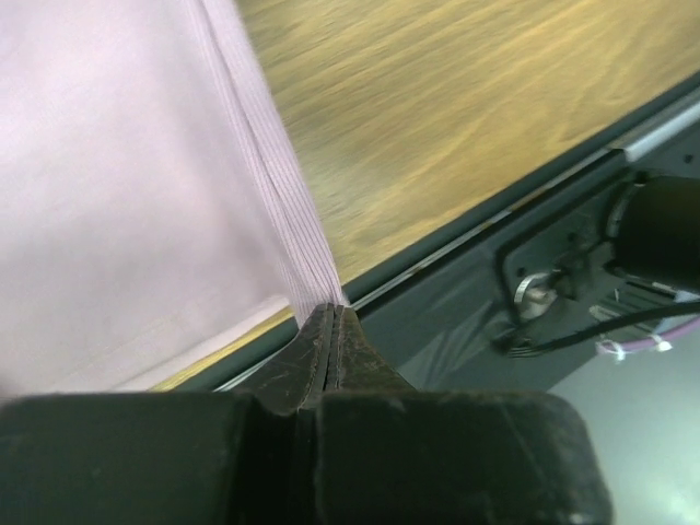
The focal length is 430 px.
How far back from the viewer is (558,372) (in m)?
0.292

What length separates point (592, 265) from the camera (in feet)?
0.870

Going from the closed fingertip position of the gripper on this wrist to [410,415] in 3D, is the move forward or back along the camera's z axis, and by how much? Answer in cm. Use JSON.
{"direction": "back", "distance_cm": 11.7}

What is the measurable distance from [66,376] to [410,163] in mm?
180

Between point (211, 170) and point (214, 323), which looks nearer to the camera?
point (211, 170)

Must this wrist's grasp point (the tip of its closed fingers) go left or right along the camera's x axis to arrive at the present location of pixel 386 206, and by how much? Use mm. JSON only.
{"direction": "right", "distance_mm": 22}

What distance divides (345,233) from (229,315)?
66 mm

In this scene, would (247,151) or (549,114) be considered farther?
(549,114)

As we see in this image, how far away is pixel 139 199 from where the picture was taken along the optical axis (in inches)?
6.62

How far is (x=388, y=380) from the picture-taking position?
8.3cm

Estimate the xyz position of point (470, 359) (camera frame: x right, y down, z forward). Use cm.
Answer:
(7.1, 5.5, 25.9)

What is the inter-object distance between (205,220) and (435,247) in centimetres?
12.1

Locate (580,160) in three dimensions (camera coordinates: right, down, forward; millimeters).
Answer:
(138, -66, 257)

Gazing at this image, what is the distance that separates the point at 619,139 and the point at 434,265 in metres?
0.145

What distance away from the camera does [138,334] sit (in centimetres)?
18.3

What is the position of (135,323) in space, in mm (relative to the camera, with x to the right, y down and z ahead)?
(-93, 23, 181)

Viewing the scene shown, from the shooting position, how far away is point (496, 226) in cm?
24.4

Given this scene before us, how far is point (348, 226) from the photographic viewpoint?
20.6 cm

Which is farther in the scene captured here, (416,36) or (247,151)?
(416,36)

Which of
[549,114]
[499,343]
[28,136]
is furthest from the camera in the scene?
[499,343]

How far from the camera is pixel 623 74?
244mm

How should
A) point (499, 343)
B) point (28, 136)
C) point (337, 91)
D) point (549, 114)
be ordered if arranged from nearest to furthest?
point (28, 136) < point (337, 91) < point (549, 114) < point (499, 343)

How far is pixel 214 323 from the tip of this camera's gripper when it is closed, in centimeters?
7.3

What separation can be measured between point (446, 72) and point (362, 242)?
0.090 m

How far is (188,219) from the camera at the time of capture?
0.579 ft

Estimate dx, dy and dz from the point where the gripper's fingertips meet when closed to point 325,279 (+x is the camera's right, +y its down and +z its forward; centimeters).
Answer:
(-0.4, -1.2, 0.4)
